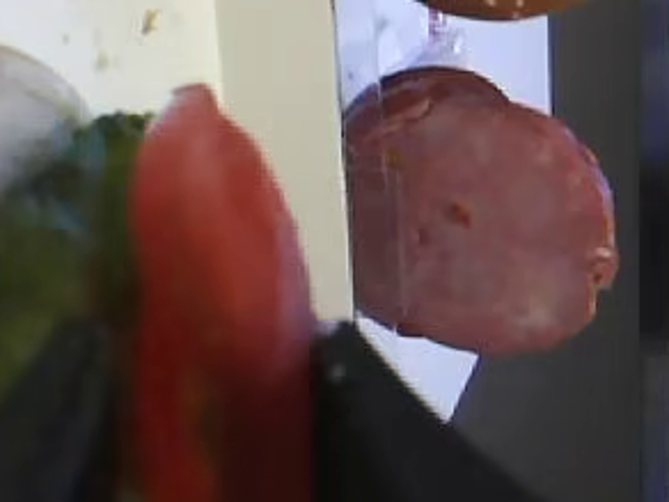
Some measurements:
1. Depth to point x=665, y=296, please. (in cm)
149.7
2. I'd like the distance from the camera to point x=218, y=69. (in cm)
24.2
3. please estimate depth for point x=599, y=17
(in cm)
138.1
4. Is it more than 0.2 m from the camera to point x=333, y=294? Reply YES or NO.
YES
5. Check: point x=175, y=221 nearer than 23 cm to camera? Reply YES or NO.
YES
